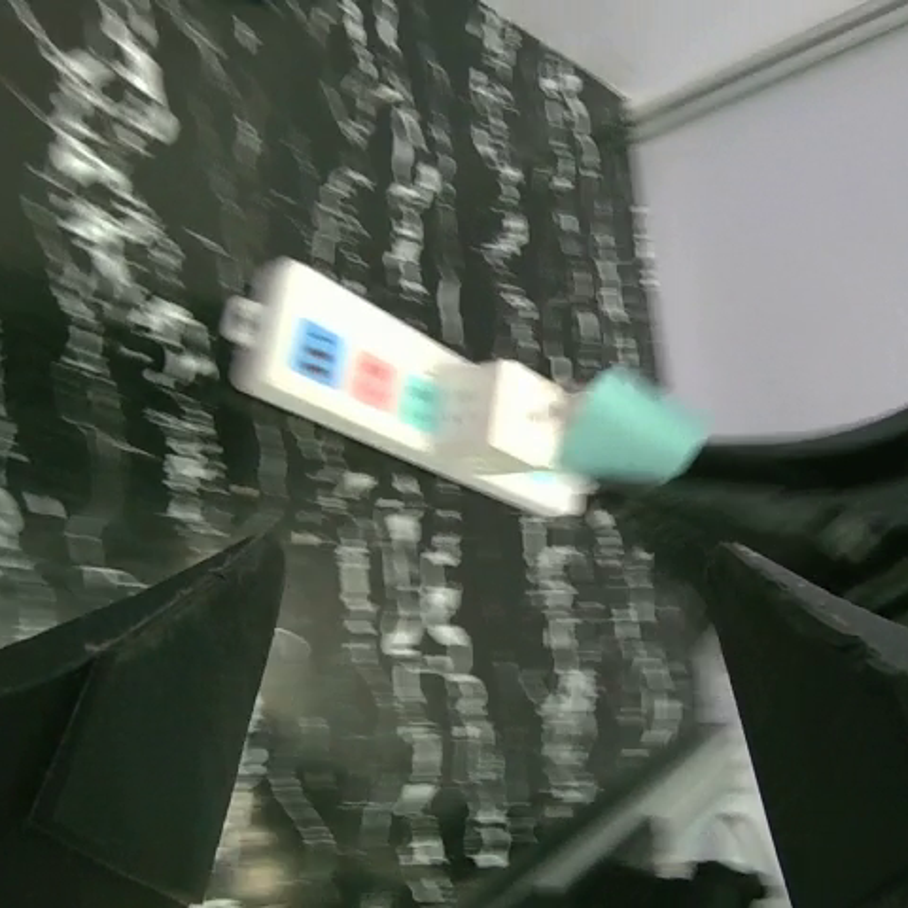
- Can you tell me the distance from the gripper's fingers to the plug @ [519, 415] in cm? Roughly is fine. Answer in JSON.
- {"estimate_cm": 32}
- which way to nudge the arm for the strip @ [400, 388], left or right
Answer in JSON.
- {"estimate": "left"}
